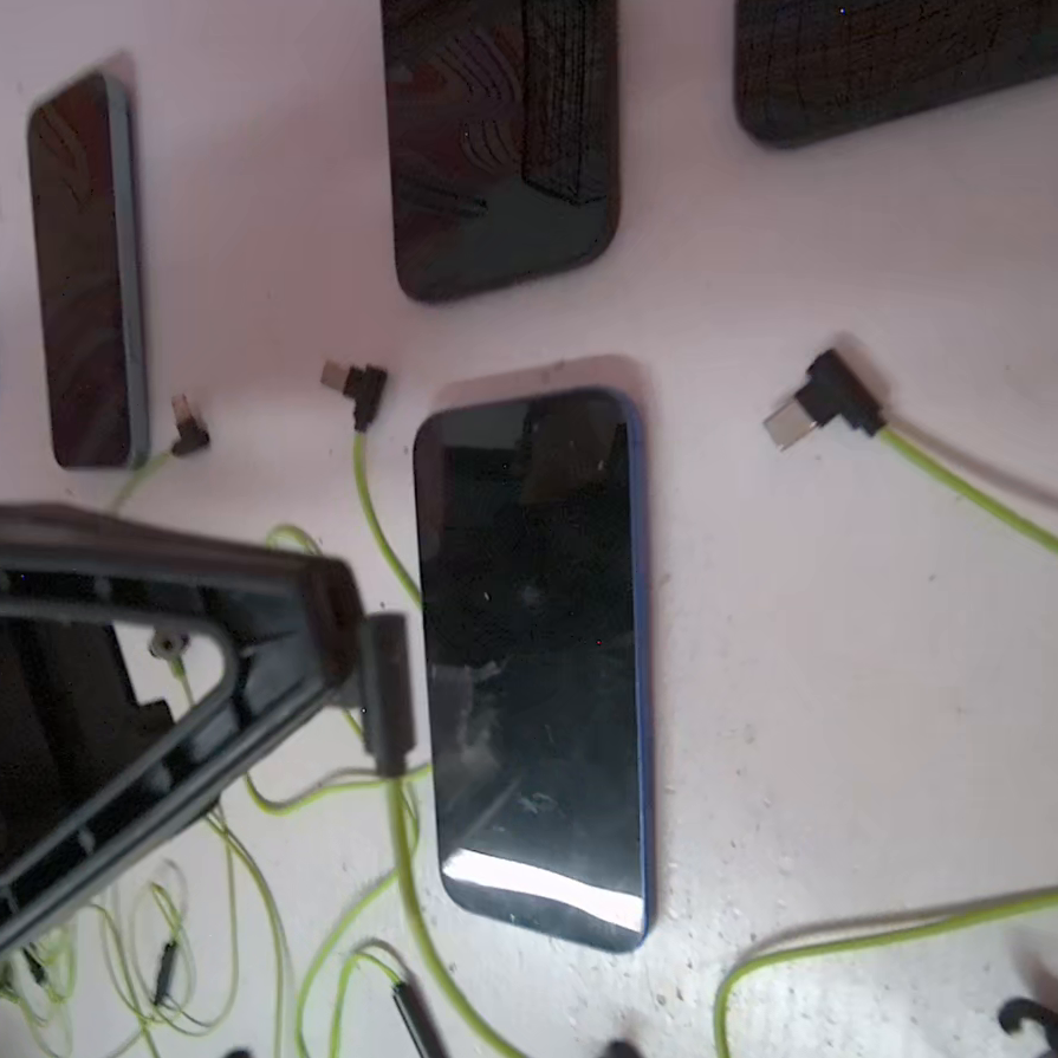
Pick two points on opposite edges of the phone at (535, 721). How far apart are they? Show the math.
Actual size ≈ 14.9 cm
Opposite edges: (526, 400), (541, 932)
Apparent size = √((541 − 526)² + (932 − 400)²) = 532 px
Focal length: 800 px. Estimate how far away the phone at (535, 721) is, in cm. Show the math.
Distance = focal length × actual size ÷ apparent size = 800 × 14.9 ÷ 532 = 22.4 cm
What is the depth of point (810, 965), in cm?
20.4
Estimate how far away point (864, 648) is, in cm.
18.8
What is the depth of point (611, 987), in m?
0.240
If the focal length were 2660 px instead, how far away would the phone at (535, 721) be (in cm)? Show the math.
Distance = focal length × actual size ÷ apparent size = 2660 × 14.9 ÷ 532 = 74.5 cm
